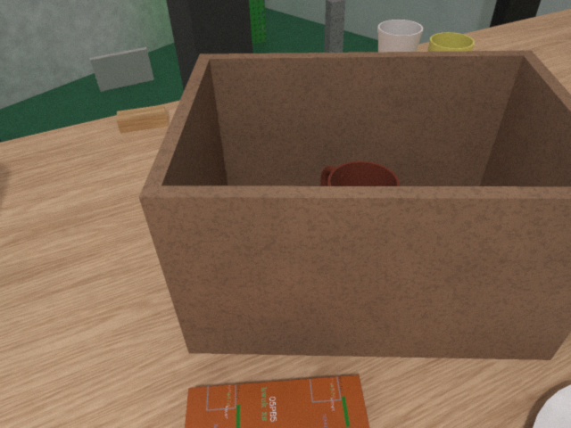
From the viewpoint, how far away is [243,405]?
418 mm

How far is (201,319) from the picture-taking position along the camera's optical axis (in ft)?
1.461

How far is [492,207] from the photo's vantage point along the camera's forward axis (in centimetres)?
33.4

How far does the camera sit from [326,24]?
2130 millimetres

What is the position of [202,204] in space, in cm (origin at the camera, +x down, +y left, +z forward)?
(-0.7, 6.3, 34.3)

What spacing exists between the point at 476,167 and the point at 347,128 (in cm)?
18.7

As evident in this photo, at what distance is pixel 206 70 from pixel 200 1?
1.448 metres

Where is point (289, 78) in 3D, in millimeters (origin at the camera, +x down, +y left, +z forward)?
(-160, -5, 534)

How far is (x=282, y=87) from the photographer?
0.543m

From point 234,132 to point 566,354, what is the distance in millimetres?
455

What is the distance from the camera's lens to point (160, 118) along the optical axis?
32.32 inches

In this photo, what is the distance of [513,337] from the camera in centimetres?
44.6

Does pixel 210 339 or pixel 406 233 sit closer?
pixel 406 233

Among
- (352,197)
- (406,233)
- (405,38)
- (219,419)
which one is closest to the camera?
(352,197)

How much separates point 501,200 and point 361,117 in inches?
10.54

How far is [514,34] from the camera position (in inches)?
43.66

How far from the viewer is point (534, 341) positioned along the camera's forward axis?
17.72 inches

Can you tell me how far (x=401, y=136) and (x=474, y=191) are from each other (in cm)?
26.1

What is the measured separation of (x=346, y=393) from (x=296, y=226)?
17.9 centimetres

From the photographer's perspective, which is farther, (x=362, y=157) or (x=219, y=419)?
(x=362, y=157)

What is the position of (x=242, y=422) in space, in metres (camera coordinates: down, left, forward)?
(0.187, 0.039, 0.407)

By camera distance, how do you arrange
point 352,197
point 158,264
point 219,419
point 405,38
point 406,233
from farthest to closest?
point 405,38 > point 158,264 > point 219,419 > point 406,233 > point 352,197

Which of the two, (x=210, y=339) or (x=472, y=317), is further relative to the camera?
(x=210, y=339)
